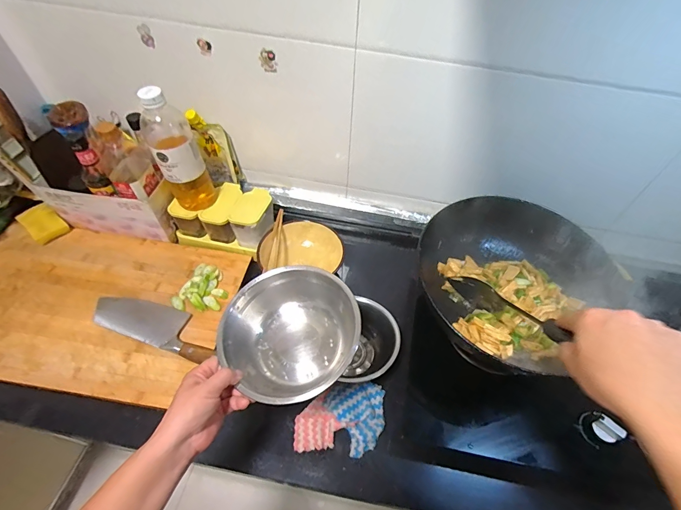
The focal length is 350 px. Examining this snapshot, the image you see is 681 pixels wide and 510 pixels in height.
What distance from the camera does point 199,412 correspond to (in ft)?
1.25

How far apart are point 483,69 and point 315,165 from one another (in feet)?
1.50

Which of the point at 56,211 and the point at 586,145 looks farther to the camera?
the point at 56,211

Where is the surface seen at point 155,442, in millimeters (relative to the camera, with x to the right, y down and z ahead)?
(-190, 194, 361)

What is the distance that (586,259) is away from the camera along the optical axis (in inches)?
17.27

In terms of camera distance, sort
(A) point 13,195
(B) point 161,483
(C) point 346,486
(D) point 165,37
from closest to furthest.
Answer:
1. (B) point 161,483
2. (C) point 346,486
3. (D) point 165,37
4. (A) point 13,195

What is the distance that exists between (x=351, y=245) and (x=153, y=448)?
23.63 inches

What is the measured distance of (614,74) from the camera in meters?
0.61

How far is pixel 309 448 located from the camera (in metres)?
0.57

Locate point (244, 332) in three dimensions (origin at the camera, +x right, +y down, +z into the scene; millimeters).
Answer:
(-132, 108, 489)

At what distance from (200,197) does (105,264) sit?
242 mm

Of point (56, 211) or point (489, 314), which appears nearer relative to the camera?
point (489, 314)

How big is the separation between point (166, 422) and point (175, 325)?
315 millimetres

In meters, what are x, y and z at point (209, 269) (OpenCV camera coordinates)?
(-0.269, 0.032, 0.738)

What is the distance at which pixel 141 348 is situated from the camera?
652 mm

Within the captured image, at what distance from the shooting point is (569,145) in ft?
2.28

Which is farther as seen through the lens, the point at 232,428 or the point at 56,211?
the point at 56,211

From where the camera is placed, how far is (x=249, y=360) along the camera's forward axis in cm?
48.0

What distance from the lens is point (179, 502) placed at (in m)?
1.10

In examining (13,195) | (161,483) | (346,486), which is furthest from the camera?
(13,195)

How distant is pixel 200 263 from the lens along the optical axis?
76.1 centimetres

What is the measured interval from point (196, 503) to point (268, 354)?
3.151 feet

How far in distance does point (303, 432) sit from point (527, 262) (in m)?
0.50
